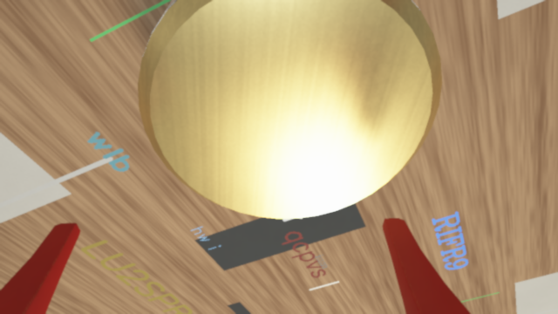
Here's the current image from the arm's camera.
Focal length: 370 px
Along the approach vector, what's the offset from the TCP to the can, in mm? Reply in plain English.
Roughly 19 millimeters ahead of the tips.

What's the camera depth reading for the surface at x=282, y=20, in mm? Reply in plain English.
About 84 millimeters.

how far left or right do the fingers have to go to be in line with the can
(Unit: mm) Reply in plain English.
Should be 16 millimeters to the right.

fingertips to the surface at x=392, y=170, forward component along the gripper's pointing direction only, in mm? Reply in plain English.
About 19 millimeters, forward only.

